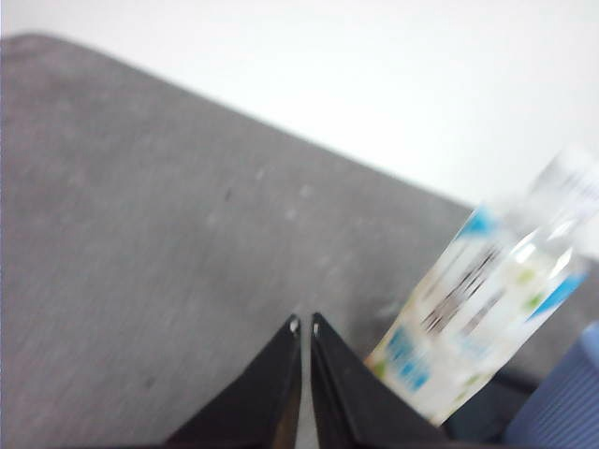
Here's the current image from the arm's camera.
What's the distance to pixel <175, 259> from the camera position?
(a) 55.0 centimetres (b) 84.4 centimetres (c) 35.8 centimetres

(c)

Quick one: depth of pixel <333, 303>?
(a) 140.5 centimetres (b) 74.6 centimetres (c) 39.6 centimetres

(c)

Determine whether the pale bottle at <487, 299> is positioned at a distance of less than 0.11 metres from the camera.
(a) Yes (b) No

(b)

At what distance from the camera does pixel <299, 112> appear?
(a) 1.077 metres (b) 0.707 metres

(b)

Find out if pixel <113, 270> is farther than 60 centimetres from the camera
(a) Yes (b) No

(b)

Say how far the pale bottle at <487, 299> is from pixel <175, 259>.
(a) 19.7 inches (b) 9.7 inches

(b)

